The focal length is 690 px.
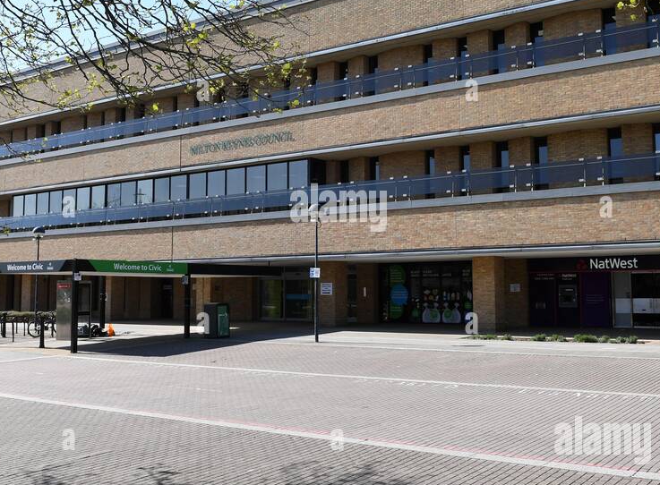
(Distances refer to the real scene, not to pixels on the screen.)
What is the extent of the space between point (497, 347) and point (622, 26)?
11.9 metres

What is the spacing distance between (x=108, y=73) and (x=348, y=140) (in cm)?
2296

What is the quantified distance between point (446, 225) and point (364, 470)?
1931 centimetres

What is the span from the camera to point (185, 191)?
34841 millimetres

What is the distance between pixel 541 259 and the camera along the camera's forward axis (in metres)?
28.8

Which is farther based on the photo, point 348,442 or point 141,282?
point 141,282

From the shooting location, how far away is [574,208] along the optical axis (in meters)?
23.4

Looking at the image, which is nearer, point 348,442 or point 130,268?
point 348,442

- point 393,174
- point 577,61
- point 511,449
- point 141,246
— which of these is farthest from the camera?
point 141,246

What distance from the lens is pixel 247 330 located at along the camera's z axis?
30.1m

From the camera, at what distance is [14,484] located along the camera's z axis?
717cm

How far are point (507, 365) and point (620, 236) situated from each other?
799 cm

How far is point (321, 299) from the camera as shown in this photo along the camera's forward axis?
99.8 ft

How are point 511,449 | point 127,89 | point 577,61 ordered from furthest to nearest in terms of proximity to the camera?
point 577,61 > point 511,449 > point 127,89

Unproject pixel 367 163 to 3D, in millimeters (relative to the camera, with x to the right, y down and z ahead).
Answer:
(1664, -3489, 30473)

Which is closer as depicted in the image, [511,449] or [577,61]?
[511,449]

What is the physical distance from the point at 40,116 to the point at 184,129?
12.9 metres

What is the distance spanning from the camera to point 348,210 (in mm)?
28820

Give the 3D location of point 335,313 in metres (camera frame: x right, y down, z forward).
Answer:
(0.24, 3.11, 30.19)

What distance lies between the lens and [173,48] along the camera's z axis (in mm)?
6786

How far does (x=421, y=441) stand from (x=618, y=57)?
60.7 feet

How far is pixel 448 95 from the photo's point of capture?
26.7m

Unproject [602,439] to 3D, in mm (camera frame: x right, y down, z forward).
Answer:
(3546, 2571, 8930)
